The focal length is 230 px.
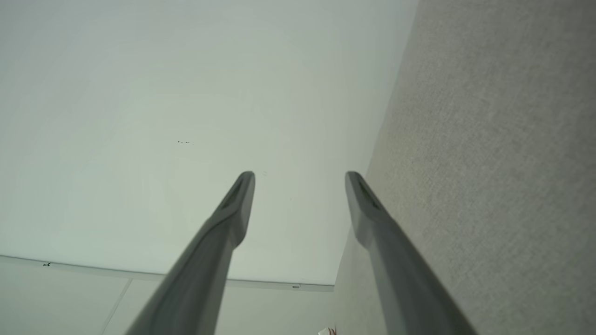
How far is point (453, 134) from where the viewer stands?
8.10 inches

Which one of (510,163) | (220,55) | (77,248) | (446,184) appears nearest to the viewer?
(510,163)

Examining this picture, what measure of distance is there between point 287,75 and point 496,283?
0.55m

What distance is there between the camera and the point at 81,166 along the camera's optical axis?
30.05 inches

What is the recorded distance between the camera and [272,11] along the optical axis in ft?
1.63

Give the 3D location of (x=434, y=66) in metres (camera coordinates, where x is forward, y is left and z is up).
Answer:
(0.246, -0.153, 0.108)

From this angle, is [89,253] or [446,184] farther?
[89,253]

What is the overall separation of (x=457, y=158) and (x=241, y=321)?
3.610ft

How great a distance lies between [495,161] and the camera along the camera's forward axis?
16.0 cm

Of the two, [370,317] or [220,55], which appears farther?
[220,55]

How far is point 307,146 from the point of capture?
68.1 cm

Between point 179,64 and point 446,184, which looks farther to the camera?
point 179,64

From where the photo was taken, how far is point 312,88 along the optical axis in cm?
58.5

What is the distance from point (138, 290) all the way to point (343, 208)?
0.92 m

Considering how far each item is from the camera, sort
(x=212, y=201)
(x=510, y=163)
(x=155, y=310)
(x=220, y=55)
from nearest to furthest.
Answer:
(x=155, y=310), (x=510, y=163), (x=220, y=55), (x=212, y=201)

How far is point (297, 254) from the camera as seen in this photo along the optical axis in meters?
0.98

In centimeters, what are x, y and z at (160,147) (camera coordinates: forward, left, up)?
(70.9, 42.7, 5.3)

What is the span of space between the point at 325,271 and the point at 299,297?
185 millimetres

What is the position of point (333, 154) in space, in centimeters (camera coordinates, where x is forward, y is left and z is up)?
(69.2, -11.4, 3.2)

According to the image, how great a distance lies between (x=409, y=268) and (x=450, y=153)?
0.19 m

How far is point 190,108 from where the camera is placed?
634 millimetres

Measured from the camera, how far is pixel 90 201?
0.85m

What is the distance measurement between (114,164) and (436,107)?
923 mm
